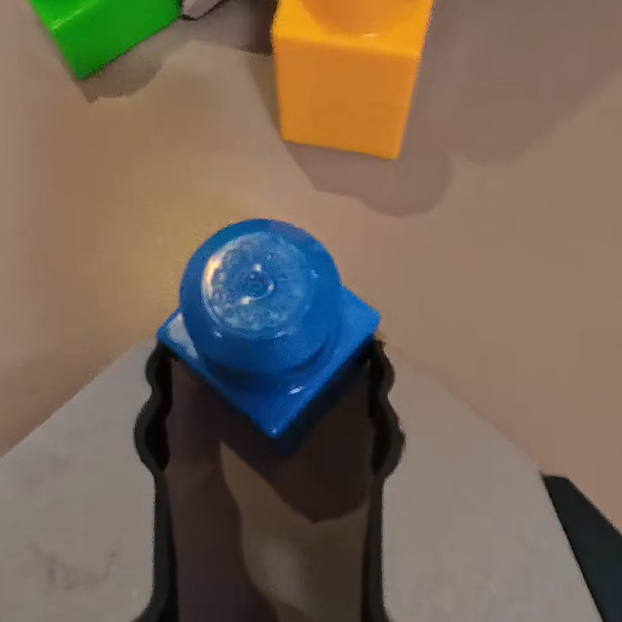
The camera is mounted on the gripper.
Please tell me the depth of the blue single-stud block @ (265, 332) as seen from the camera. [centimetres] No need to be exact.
10

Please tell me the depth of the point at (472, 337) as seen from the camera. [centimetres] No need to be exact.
16

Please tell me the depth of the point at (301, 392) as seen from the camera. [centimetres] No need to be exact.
12

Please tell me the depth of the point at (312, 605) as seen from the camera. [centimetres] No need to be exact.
14

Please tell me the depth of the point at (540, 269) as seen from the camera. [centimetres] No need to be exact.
16

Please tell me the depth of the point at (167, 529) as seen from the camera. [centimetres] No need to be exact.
8

